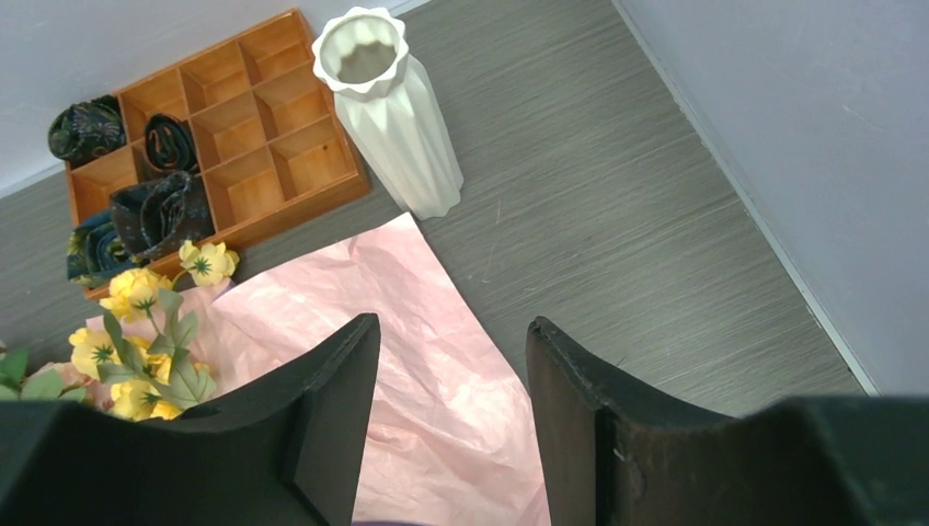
Tell me which way, left or right, the TCP should go for the white vase at 366,66.

left

What is the forward (approach-axis) distance from the jaw tips to the white vase at 366,66?

0.274 m

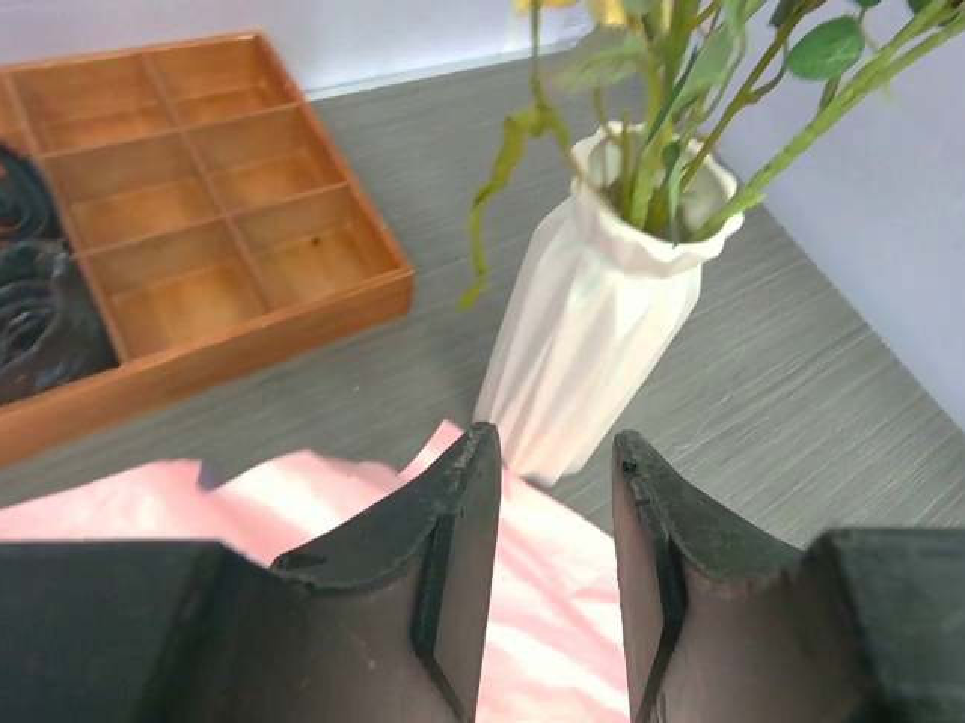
Tell me which way, left or right, the TCP should go for the white vase at 605,292.

right

What is the forward (approach-axis) distance from the jaw tips to the white vase at 605,292?

0.105 m

